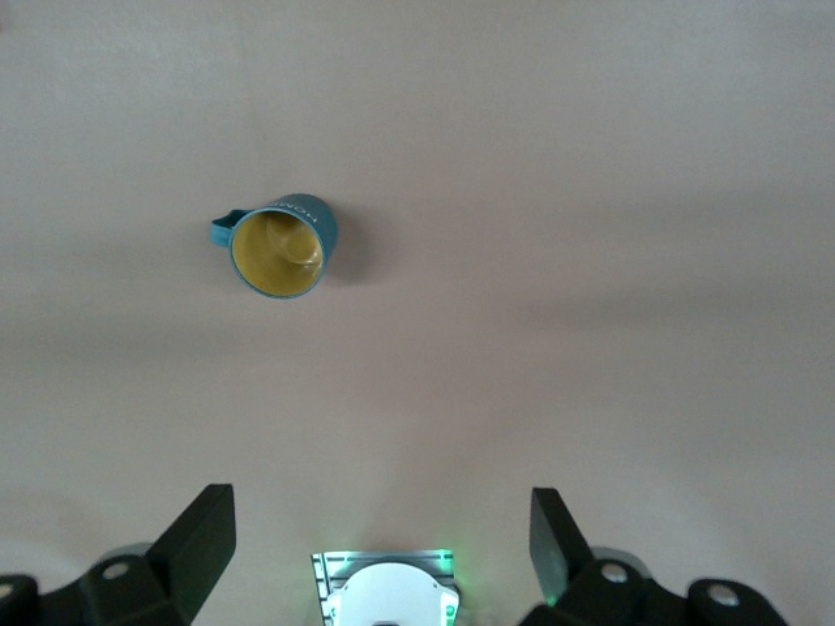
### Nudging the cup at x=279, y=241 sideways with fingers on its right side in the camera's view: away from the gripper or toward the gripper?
away from the gripper

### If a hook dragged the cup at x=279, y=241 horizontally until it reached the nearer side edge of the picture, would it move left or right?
left

